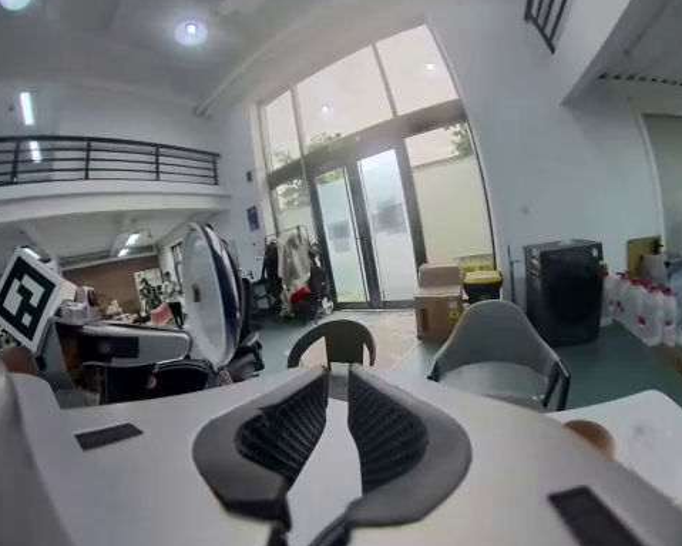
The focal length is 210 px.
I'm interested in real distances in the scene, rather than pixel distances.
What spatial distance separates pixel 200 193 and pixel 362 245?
386.7cm

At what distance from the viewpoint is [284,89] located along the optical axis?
3.970 m

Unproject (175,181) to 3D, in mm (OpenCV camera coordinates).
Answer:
(-3697, -2004, 3893)

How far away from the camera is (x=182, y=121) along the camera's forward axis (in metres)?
4.031

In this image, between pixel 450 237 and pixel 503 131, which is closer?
pixel 503 131

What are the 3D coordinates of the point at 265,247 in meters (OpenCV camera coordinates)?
(-1.641, -0.549, 4.538)

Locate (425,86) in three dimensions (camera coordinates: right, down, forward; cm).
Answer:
(138.9, -300.8, 270.6)

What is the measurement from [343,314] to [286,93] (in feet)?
16.547

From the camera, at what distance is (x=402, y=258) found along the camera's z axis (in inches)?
139.96

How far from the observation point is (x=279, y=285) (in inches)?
165.18

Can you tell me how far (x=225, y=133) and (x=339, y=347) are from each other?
6009mm

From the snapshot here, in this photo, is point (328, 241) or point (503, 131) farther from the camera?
point (328, 241)

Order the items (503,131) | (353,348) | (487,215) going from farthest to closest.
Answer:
(487,215) → (503,131) → (353,348)

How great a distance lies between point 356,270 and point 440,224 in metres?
1.674

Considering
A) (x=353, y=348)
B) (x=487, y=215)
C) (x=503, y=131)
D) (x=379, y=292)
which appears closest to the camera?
(x=353, y=348)

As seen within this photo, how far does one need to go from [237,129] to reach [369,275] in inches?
187.31

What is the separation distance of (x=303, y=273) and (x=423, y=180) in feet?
8.613

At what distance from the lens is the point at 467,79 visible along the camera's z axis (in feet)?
7.133

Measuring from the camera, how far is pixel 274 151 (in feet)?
14.631

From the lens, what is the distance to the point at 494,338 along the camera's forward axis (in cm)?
94.8

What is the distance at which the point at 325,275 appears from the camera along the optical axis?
389.9 centimetres

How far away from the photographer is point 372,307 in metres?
3.992

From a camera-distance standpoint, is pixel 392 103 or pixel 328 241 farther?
pixel 328 241
